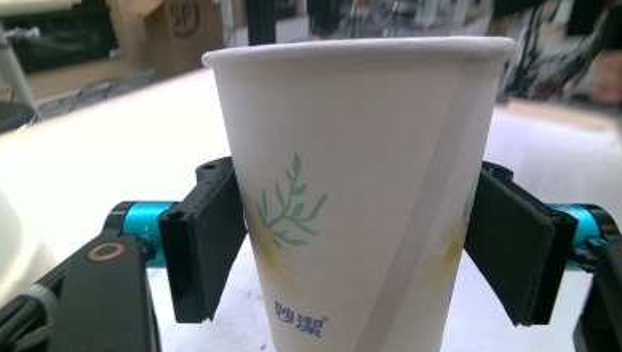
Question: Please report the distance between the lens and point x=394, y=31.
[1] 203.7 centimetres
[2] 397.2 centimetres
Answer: 2

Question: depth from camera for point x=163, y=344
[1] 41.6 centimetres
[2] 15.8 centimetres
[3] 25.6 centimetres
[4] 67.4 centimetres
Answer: 2

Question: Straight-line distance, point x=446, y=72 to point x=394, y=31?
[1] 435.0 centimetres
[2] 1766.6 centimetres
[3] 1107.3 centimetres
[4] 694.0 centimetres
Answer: 1

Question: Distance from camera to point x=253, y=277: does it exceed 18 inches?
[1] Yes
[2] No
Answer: 2

